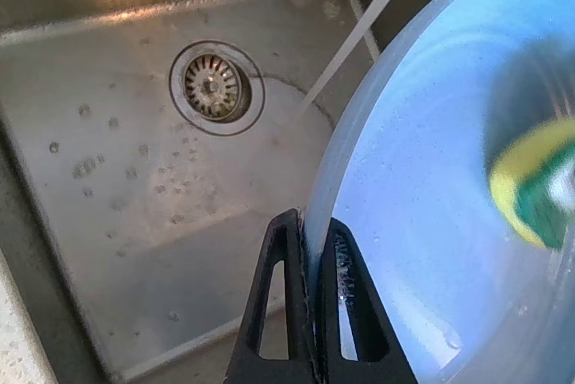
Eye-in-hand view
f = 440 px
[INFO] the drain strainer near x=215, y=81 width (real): 11.7 cm
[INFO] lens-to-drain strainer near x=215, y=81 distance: 53.3 cm
